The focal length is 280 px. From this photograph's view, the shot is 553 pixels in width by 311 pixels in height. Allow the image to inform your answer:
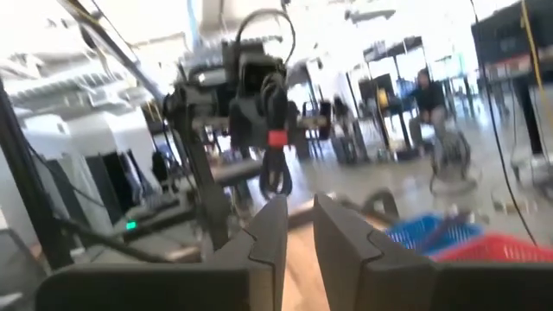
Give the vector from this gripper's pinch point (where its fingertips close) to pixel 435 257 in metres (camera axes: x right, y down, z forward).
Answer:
(0.201, 0.113, 0.258)

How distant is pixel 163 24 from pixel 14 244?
9.971ft

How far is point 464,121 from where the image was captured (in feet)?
13.91

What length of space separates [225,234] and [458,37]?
16.010ft

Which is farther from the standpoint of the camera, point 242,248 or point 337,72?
point 337,72

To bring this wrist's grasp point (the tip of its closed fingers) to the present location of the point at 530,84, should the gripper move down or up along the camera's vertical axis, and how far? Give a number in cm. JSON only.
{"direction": "up", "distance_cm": 63.8}

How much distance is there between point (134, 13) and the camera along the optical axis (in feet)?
11.25

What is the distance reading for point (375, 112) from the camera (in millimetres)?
4666

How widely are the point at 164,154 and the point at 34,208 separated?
13.961 feet

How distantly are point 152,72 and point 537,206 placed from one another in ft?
14.99

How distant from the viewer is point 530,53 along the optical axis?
2.10 m

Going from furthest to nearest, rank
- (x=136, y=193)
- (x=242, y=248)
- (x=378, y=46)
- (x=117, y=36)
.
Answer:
(x=136, y=193)
(x=378, y=46)
(x=117, y=36)
(x=242, y=248)

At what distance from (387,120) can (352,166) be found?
1.03m

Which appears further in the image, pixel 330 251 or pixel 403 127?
pixel 403 127

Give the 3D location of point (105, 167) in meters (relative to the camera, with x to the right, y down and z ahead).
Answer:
(-3.053, 0.164, 5.045)

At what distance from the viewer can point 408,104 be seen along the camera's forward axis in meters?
4.34

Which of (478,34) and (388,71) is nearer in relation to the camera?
(478,34)

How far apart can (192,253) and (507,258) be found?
0.68 m

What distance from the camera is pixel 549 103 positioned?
2.86 metres

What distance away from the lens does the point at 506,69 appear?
7.631 ft

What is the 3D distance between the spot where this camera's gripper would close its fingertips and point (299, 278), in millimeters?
462

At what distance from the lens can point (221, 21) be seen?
4.11 m

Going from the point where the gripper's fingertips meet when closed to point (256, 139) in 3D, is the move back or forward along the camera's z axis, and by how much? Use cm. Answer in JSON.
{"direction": "forward", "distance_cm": 20.7}

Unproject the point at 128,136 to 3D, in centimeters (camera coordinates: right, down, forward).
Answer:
(-260.2, -37.7, 496.9)

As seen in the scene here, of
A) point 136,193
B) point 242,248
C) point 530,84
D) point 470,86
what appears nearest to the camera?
point 242,248

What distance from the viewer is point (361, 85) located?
15.528 ft

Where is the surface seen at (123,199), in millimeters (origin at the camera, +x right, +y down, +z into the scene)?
(-2757, 768, 5112)
